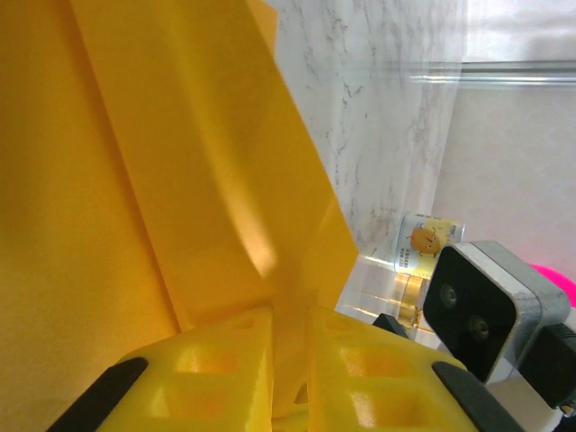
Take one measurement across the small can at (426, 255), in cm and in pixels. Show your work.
Real size ~ 7.0 cm
Edge pixels: (422, 278), (434, 218)
Size in pixels = sqrt((434 - 422)**2 + (278 - 218)**2) = 61 px
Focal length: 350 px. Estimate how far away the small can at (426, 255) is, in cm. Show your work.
Distance from the camera = focal length * real size / size in pixels = 350 * 7.0 / 61 = 40.2 cm
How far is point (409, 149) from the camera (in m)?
0.360
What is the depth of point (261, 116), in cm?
8.1
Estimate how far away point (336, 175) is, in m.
0.186
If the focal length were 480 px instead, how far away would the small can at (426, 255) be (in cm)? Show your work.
Distance from the camera = focal length * real size / size in pixels = 480 * 7.0 / 61 = 55.1 cm
